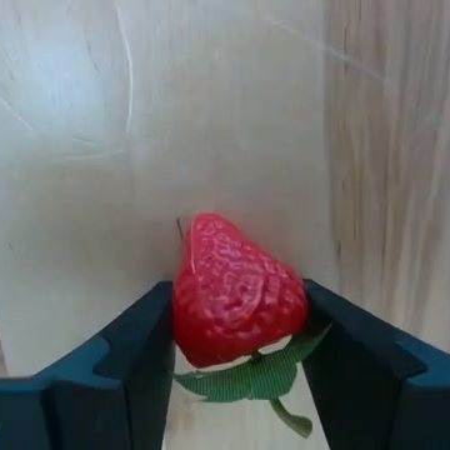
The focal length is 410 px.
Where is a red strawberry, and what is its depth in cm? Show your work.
Position in the image: (240, 305)
Endpoints: (185, 355), (265, 251)
Size in pixels = sqrt((265 - 185)^2 + (355 - 251)^2) = 131 px
Actual size ≈ 3.0 cm
Depth = focal length * actual size / size in pixels = 410 * 3.0 / 131 = 9.4 cm
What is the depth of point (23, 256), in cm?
10.7
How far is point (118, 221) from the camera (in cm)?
10.5
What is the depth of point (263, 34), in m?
0.09
